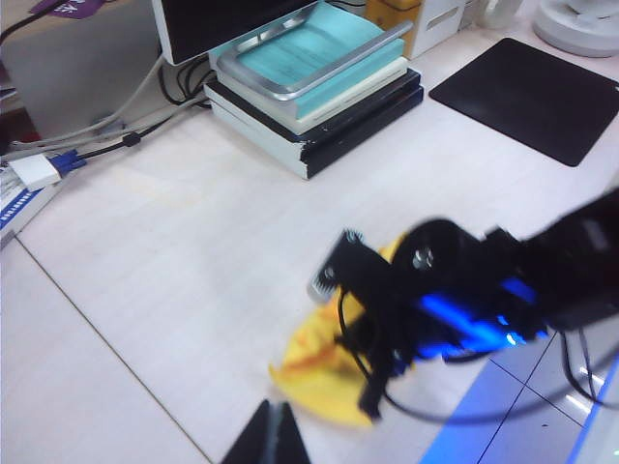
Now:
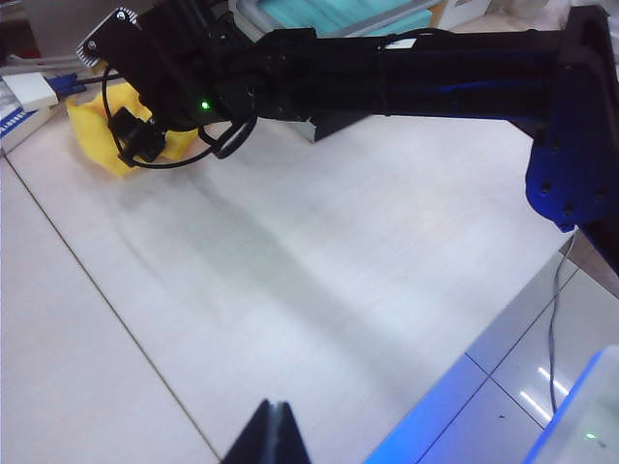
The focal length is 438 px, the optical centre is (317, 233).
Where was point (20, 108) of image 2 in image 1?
[26, 190]
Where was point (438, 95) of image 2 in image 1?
moved
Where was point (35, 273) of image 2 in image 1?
[54, 346]
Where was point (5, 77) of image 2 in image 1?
[10, 162]
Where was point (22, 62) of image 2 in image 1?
[24, 146]
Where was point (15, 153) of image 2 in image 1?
[25, 232]
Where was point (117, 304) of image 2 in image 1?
[135, 365]
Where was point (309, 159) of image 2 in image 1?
[304, 196]
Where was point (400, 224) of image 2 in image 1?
hidden
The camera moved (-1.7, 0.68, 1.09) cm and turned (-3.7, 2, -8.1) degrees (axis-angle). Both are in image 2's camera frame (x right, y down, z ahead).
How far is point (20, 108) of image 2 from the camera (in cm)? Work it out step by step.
In image 1: (26, 190)
Lens distortion: small
With the camera's turn undone = (26, 190) rotated by (3.7, -2, 8.1) degrees = (11, 117)
Shift in x = 11 - 20 = -9 px, too small to triangulate
Estimated depth: about 51.5 cm
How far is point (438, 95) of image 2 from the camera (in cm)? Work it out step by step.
In image 1: it moved, so can't triangulate
Estimated depth: about 29.5 cm
